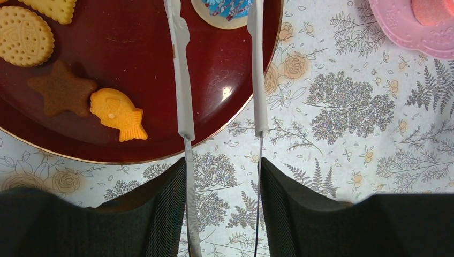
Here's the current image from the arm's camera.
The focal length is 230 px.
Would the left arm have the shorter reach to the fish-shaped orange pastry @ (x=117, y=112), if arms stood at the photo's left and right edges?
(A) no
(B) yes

(B)

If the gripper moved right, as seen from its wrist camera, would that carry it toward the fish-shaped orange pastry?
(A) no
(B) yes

(A)

